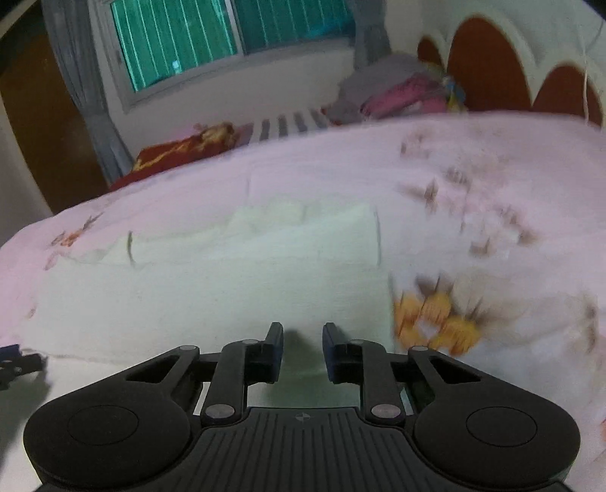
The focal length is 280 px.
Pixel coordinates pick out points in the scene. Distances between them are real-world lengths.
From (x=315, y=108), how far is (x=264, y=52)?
0.503m

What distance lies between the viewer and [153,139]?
5.282 feet

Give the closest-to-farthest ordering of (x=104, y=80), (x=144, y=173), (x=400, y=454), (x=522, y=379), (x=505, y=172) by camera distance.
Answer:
(x=400, y=454), (x=522, y=379), (x=505, y=172), (x=144, y=173), (x=104, y=80)

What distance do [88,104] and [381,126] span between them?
1910mm

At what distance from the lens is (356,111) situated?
3.902ft

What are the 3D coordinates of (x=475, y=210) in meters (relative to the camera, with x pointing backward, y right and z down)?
(-0.232, 0.165, -0.049)

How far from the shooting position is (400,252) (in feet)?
0.694

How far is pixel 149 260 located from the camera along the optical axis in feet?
0.855

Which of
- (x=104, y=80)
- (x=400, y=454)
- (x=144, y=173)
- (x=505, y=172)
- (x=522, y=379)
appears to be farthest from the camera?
(x=104, y=80)

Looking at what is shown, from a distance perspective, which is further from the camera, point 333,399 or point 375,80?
point 375,80

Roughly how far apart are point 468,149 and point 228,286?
0.355 metres

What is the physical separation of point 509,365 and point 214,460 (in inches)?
6.49

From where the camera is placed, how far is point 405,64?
1086 millimetres

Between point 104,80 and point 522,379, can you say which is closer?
point 522,379

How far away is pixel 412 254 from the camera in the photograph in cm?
20.8

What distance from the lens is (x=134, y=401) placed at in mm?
53

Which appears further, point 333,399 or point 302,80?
point 302,80

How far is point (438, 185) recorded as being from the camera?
0.272 meters

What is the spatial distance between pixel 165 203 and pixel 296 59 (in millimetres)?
1592

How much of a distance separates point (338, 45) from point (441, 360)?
1.910m

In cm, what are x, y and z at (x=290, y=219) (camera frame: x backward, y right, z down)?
(-26.2, -1.2, -3.9)

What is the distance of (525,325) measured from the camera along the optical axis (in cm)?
14.1

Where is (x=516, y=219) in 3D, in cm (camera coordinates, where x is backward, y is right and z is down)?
(-21.2, 20.4, -4.0)
